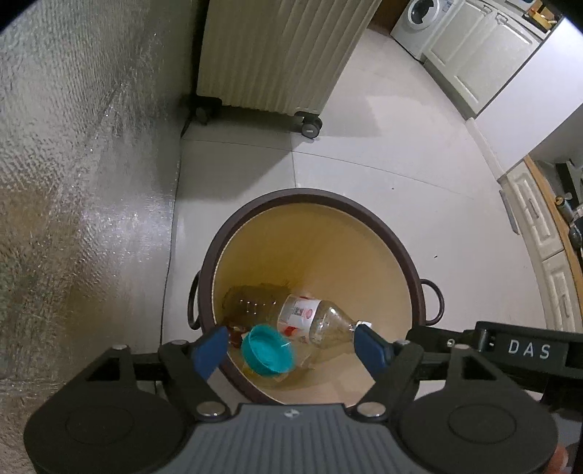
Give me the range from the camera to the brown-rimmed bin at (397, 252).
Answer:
30.8 cm
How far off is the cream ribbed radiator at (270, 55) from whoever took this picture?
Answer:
47.1 cm
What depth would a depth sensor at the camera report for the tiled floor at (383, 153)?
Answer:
79.7 cm
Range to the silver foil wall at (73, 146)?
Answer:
10.6 cm
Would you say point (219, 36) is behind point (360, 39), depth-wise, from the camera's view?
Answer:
no
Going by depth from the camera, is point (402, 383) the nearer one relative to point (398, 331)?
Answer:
yes
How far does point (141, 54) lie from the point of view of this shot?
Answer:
16.5 cm
